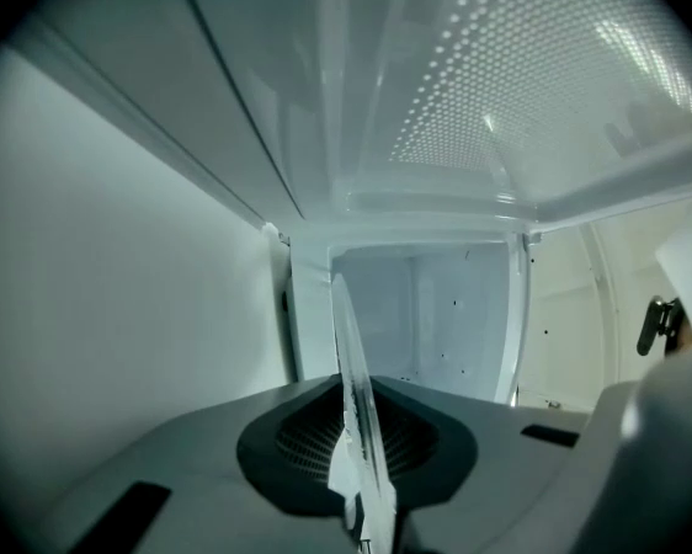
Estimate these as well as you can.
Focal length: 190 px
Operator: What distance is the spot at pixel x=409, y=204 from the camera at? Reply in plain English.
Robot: The depth is 0.096 m.
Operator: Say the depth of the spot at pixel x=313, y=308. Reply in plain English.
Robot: I'd say 0.139 m.
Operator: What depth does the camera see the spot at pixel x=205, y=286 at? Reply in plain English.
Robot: It's about 0.074 m away.
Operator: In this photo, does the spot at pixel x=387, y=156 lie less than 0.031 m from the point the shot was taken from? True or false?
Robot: False
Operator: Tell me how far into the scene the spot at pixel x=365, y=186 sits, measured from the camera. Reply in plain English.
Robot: Approximately 0.087 m.
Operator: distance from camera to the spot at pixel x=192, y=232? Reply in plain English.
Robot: The spot at pixel x=192, y=232 sits about 0.066 m away.
